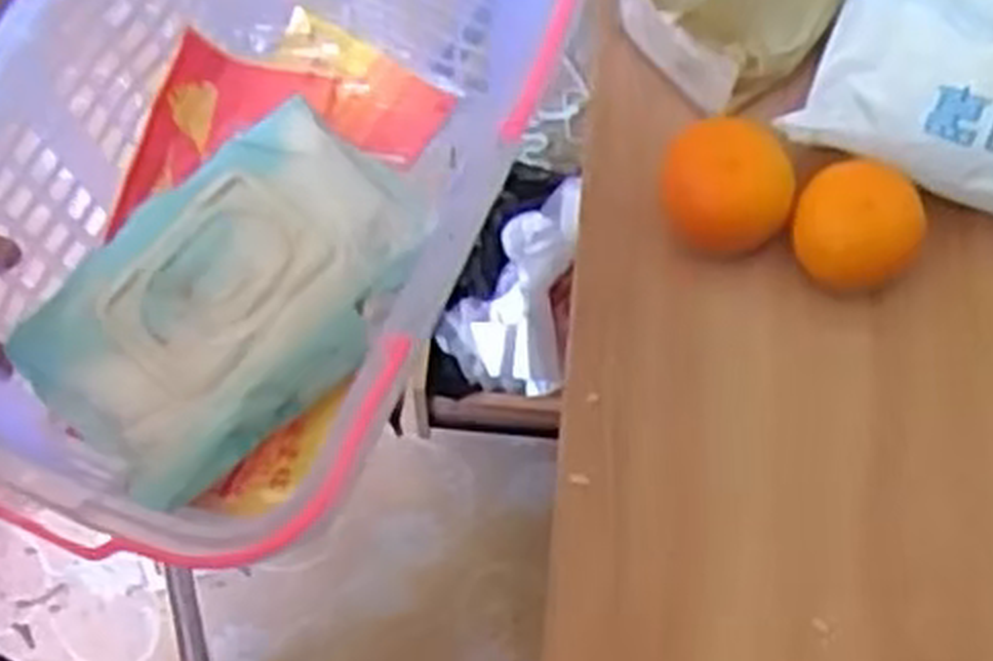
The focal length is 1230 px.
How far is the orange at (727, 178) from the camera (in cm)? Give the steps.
Endpoints: (727, 116), (727, 258)
True size ≈ 7.8 cm
Apparent size = 258 - 116 = 142 px
Depth = focal length × true size / apparent size = 1230 × 7.8 / 142 = 67.6 cm
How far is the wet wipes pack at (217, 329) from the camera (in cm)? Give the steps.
Endpoints: (69, 436), (396, 168)
True size ≈ 19.3 cm
Apparent size = √((396 - 69)² + (436 - 168)²) = 423 px
Depth = focal length × true size / apparent size = 1230 × 19.3 / 423 = 56.1 cm
